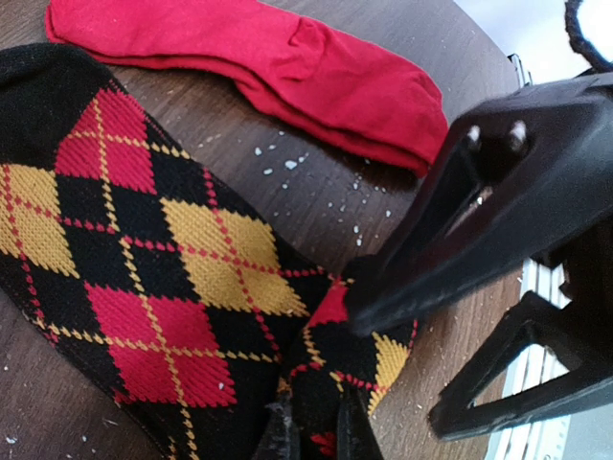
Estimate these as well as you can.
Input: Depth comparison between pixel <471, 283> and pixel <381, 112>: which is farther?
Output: pixel <381, 112>
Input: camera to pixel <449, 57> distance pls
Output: 26.7 centimeters
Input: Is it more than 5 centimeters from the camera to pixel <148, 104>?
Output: yes
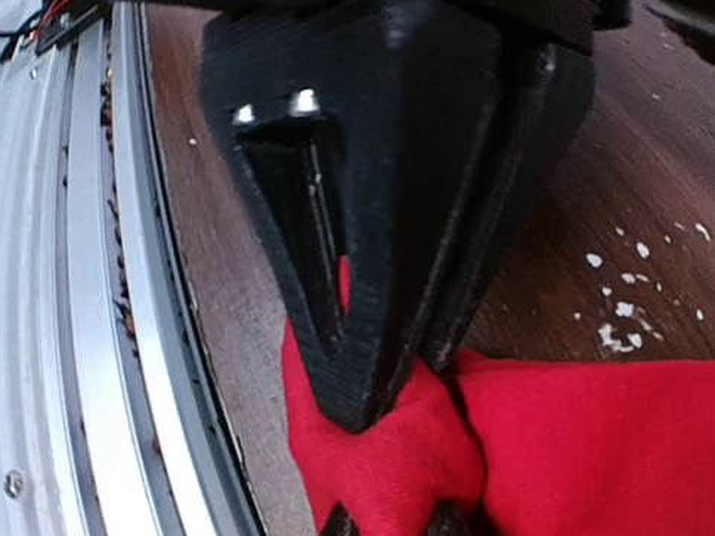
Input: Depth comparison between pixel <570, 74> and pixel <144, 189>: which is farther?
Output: pixel <144, 189>
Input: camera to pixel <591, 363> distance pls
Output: 9.6 centimeters
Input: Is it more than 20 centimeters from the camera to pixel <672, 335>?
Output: no
